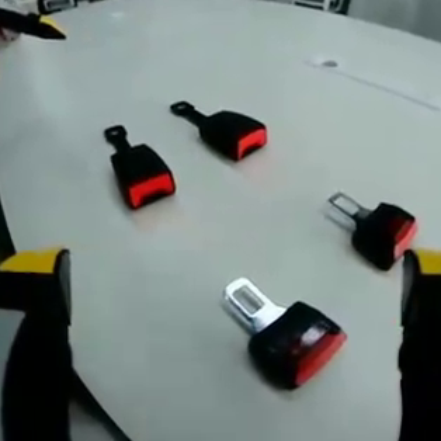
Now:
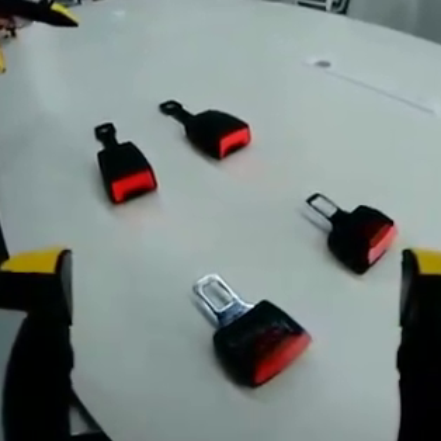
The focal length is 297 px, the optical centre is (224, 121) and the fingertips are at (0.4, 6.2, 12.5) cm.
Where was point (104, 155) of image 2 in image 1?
[117, 158]
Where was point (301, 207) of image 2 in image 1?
[323, 206]
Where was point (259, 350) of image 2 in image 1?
[298, 352]
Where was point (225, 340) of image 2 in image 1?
[262, 345]
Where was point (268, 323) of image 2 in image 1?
[305, 324]
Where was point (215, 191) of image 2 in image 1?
[234, 193]
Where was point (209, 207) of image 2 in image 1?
[231, 209]
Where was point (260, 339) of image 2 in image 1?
[298, 341]
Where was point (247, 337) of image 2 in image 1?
[285, 340]
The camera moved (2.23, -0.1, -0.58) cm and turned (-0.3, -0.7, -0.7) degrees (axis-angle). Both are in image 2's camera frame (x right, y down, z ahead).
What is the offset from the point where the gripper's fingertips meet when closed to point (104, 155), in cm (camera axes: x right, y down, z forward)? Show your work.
In image 1: (117, 158)
Lens distortion: too large to triangulate
Depth: about 29.7 cm
Right of the camera: about -12.8 cm
Down from the camera: about 3.6 cm
From the fingertips = (right, down, depth) - fingertips = (-12.8, 3.6, 29.7) - (0.4, 6.2, 12.5) = (-13.2, -2.6, 17.2) cm
Between the fingers? no
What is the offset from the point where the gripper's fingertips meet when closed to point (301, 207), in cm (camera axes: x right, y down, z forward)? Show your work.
In image 1: (323, 206)
Lens distortion: too large to triangulate
Depth: about 27.3 cm
Right of the camera: about 7.4 cm
Down from the camera: about 8.3 cm
From the fingertips = (right, down, depth) - fingertips = (7.4, 8.3, 27.3) - (0.4, 6.2, 12.5) = (7.0, 2.1, 14.8) cm
Between the fingers? no
